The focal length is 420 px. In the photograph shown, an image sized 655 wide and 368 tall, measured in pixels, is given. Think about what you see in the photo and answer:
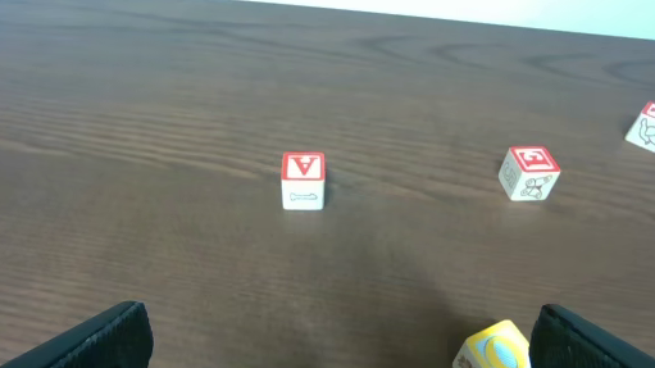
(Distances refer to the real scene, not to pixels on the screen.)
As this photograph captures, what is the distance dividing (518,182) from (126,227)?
0.940 feet

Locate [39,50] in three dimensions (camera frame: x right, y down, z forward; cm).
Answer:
(-32.1, -14.9, 46.5)

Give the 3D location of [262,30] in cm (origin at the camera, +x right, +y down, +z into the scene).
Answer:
(-8.2, -19.3, 52.0)

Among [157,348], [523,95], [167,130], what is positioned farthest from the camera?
[523,95]

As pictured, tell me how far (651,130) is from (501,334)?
11.17 inches

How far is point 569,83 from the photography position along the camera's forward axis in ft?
1.488

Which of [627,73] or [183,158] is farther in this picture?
[627,73]

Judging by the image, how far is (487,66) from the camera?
1.560 ft

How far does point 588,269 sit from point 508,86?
0.235 meters

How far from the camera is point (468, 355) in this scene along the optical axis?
21.0cm

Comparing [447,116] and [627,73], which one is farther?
[627,73]

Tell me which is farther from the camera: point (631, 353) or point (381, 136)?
point (381, 136)

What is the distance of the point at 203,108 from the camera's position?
397 mm

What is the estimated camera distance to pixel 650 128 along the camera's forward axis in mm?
364

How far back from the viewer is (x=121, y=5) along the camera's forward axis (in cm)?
56.2

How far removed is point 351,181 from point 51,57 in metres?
0.371

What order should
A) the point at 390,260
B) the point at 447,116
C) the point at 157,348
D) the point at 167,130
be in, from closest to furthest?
the point at 157,348 → the point at 390,260 → the point at 167,130 → the point at 447,116

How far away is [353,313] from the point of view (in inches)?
9.85

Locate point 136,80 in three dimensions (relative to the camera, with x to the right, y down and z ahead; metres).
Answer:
(-0.196, -0.107, 0.428)

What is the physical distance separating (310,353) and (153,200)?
164 millimetres

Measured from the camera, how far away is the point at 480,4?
22.11 inches

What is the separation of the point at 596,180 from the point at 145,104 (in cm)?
40.9

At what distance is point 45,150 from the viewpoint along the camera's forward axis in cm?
34.6
